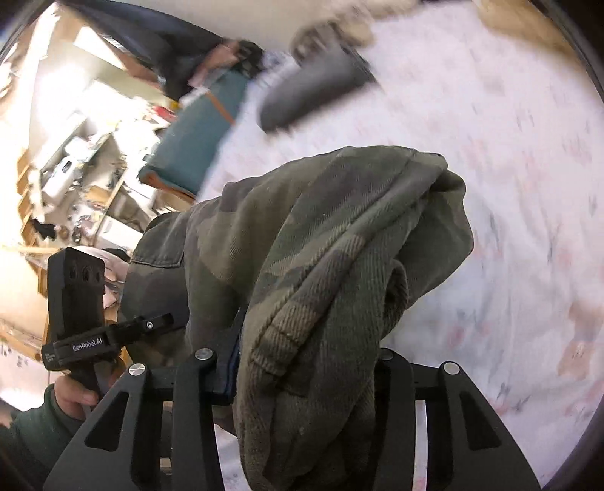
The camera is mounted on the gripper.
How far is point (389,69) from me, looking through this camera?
32.8 centimeters
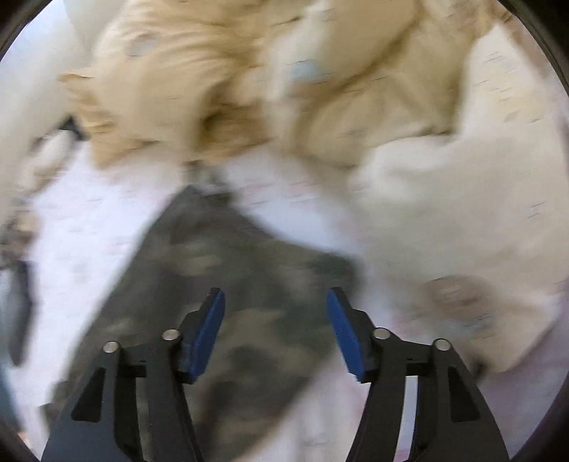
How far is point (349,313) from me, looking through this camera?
8.9 centimeters
